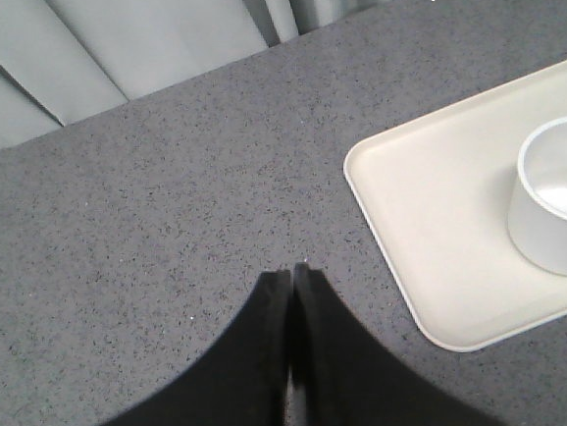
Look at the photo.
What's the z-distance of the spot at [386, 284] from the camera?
41.0 centimeters from the camera.
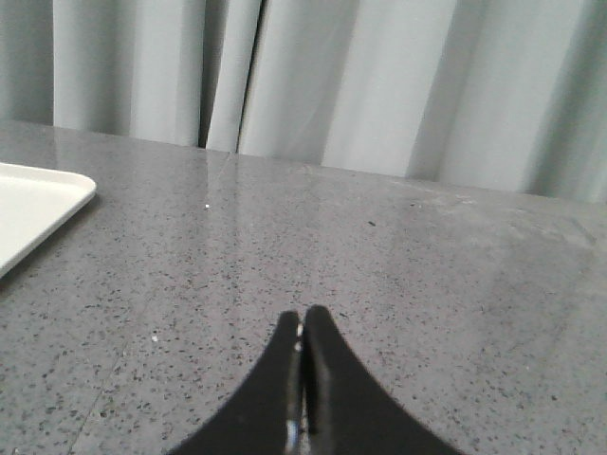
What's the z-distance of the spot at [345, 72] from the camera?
62.9 centimeters from the camera.
